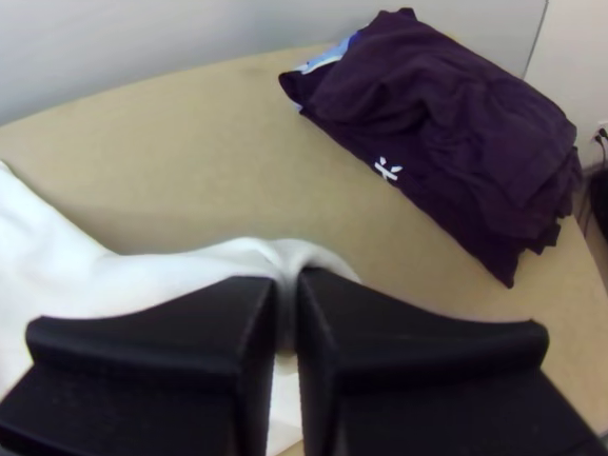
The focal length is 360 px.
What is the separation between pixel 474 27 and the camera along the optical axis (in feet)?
1.803

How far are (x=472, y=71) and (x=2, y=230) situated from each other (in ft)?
1.676

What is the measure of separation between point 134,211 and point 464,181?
1.052 feet

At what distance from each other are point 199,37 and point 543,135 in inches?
18.81

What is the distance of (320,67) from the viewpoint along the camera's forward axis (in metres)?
0.343

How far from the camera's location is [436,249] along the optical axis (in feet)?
1.021

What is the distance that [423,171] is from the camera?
0.983 ft

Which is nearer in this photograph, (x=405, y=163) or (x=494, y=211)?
(x=494, y=211)

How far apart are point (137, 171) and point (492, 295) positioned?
0.390m

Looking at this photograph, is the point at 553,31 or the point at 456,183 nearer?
the point at 456,183

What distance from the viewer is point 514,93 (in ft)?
0.904

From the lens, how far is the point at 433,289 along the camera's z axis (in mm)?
294

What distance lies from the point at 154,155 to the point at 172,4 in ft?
0.766

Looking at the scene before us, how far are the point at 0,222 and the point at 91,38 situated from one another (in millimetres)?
311

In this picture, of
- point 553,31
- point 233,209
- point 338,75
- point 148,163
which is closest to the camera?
point 338,75

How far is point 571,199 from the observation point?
24.9 centimetres

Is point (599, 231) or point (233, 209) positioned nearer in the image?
point (233, 209)

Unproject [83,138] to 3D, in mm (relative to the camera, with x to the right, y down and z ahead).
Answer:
(-303, -114, 420)

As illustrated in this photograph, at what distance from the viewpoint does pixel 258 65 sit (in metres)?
0.456

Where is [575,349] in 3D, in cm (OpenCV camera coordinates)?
(24.5, 12.0, 24.7)

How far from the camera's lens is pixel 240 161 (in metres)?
0.376

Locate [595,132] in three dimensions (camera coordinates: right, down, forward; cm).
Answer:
(105.5, -29.3, 95.1)

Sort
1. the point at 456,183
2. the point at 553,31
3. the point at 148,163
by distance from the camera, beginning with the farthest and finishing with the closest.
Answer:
the point at 553,31
the point at 148,163
the point at 456,183
